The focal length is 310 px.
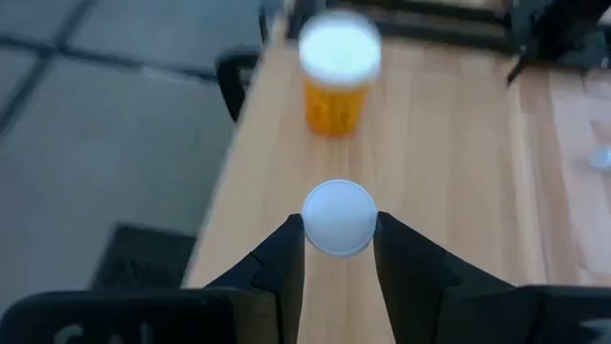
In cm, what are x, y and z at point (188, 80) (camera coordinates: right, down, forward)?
(-55.8, -43.7, 142.9)

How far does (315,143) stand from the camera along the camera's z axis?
0.706ft

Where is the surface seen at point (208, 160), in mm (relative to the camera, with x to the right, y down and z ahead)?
(-409, -61, 1263)

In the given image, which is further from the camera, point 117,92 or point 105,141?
point 117,92

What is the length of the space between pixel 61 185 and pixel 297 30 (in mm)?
1254

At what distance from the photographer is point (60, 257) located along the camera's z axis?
1.098 meters

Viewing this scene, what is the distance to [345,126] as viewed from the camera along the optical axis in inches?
8.30

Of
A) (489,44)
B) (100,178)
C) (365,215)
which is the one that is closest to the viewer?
(365,215)

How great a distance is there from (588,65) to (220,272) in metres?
0.534

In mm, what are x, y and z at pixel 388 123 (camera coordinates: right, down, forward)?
(57, -37, 223)

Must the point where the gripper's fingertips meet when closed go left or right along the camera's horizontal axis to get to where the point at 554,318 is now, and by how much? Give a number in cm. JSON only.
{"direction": "right", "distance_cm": 1.9}

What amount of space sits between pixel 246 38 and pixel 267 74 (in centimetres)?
146.0

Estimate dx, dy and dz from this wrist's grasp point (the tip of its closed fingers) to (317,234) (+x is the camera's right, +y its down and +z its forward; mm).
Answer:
(-7, 1, -6)

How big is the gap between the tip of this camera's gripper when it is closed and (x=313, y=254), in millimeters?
81

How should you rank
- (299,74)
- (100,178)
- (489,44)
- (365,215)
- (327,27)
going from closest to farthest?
(365,215), (327,27), (299,74), (489,44), (100,178)

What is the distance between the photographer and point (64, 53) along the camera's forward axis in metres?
1.494

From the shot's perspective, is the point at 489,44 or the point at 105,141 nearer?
the point at 489,44

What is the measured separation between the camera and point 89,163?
49.19 inches

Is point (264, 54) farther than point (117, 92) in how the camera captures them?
No

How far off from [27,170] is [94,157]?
0.259m

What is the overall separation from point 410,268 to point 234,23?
1756 millimetres

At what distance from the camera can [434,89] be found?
236 millimetres

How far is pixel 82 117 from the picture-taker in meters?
1.340

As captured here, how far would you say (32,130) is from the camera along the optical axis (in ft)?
4.300

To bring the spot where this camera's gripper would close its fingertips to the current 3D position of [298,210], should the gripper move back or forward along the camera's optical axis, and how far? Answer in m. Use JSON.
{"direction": "forward", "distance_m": 0.087}

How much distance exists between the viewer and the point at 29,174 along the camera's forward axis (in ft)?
4.025

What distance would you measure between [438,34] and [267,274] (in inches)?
18.98
